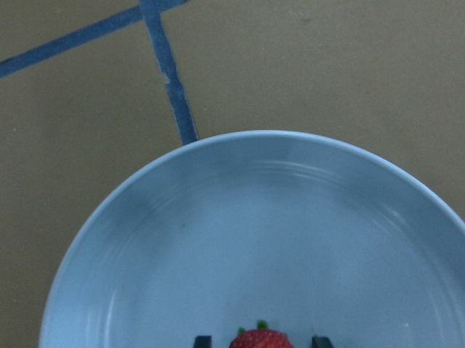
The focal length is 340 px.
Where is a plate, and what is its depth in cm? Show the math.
Location: (219, 217)
Endpoints: (252, 131), (252, 328)
Span in pixels = 328 − 131 = 197 px
Physical span ≈ 9.3 cm
Depth = focal length × physical span / span in pixels = 340 × 9.3 / 197 = 16.1 cm
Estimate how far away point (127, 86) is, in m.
0.189
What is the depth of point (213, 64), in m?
0.184
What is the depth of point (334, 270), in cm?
15.8
